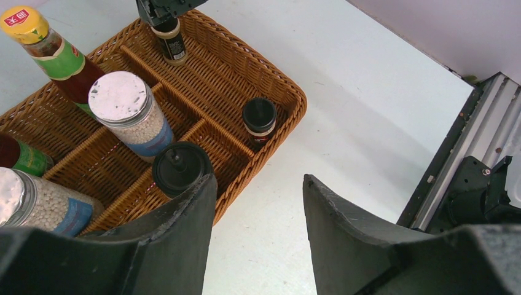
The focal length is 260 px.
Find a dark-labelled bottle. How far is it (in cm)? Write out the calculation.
Position in the image: (73, 72)
Opposite edges: (42, 69), (67, 42)
Size in pixels = √((67 − 42)² + (69 − 42)²) = 37 px
Actual size ≈ 3.7 cm
Distance from the camera = focal length × actual size / size in pixels = 260 × 3.7 / 37 = 26.0 cm
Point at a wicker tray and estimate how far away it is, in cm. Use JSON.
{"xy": [203, 90], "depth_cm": 43.7}
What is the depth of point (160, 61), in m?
0.444
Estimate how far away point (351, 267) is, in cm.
7.0
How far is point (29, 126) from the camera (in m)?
0.360
